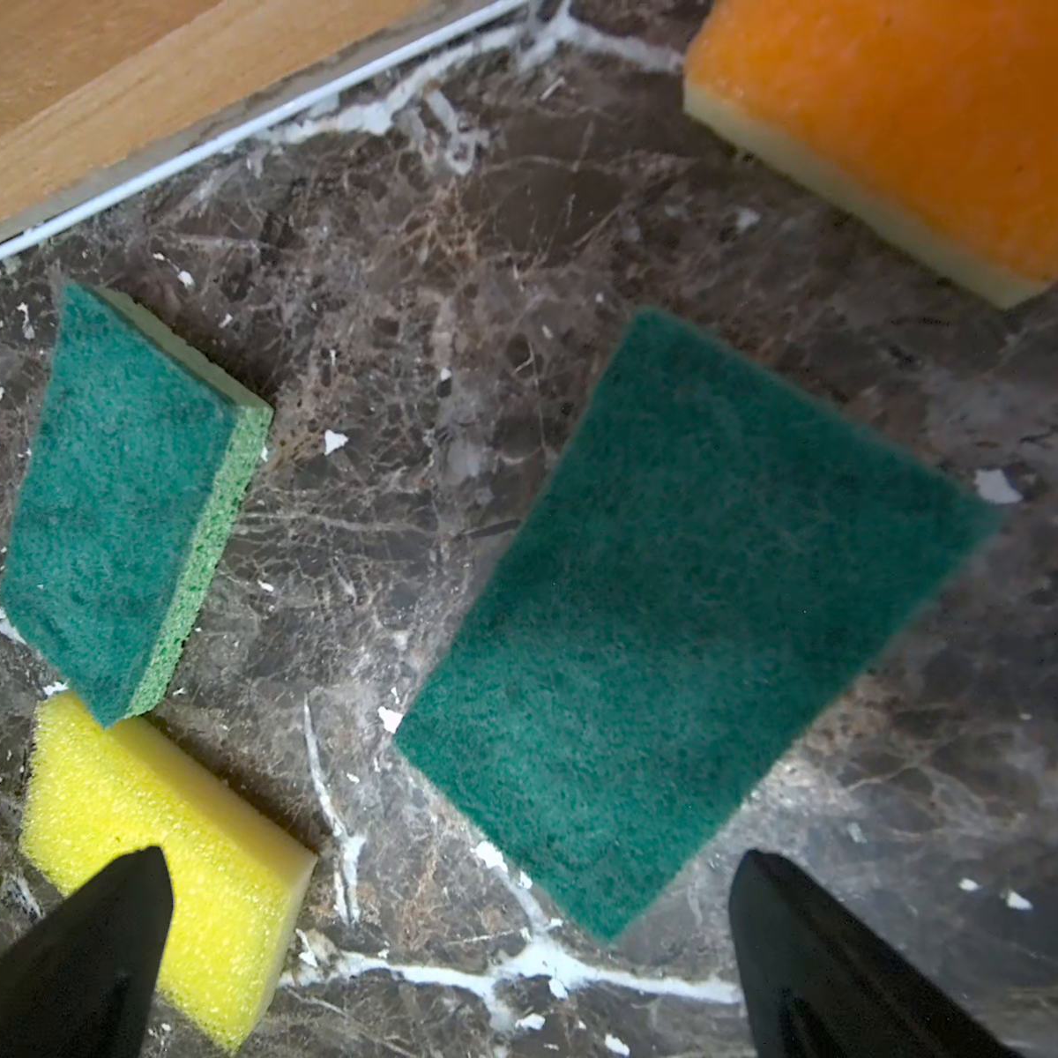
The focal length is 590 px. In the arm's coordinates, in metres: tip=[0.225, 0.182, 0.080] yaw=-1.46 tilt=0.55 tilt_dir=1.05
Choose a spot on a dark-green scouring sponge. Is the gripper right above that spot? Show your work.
Dark-green scouring sponge: pixel (687, 622)
Going straight down, the gripper lands at: (533, 747)
Gap right in the picture: about 0.032 m
Gap up in the picture: about 0.032 m
Picture right, in the arm's axes = (cos(yaw), sin(yaw)) = (cos(-1.46), sin(-1.46)) = (0.111, -0.994)
Picture up, in the arm's axes = (-sin(yaw), cos(yaw)) = (0.994, 0.111)
Move = gap right * picture right + gap up * picture up = 0.032 * (0.111, -0.994) + 0.032 * (0.994, 0.111) = (0.035, -0.028) m
Goal = tip + move = (0.225, 0.182) + (0.035, -0.028) = (0.260, 0.154) m
Distance to move = sqrt(0.035^2 + (-0.028)^2) = 0.045 m
Lined up (within 0.02 m)? 0.045 >= 0.02, so no
